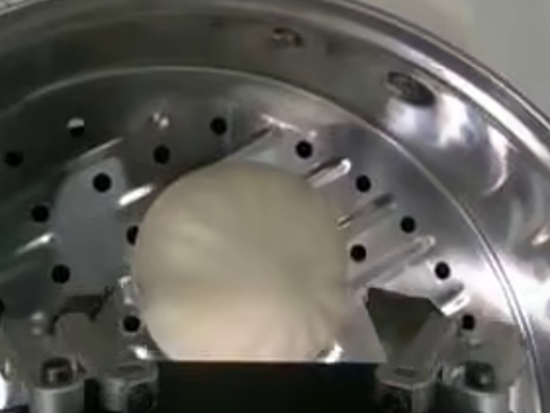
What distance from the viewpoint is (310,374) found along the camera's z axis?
0.556 feet

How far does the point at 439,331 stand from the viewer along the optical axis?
184 mm

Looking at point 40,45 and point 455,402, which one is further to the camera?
point 40,45

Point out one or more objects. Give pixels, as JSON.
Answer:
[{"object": "baozi", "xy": [233, 261]}]

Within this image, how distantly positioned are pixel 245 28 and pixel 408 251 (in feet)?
0.357

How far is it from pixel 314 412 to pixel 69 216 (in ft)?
0.435

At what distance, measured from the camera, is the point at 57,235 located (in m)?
0.245

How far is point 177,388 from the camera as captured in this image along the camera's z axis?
0.160 metres

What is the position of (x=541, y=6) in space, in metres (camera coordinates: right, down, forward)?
(0.187, -0.142, 0.467)

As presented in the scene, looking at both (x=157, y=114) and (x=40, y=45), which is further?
(x=157, y=114)

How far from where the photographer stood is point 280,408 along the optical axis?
15.8 centimetres

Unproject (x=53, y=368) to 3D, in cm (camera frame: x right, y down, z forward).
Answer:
(-5.2, 3.8, 15.0)

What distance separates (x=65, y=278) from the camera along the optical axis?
0.247 meters

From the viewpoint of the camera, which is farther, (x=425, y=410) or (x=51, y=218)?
(x=51, y=218)

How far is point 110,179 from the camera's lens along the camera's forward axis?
0.822 feet

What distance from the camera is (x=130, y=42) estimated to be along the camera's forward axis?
0.230 metres

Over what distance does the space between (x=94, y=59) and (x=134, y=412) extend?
0.135 m

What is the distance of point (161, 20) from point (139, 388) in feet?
0.436
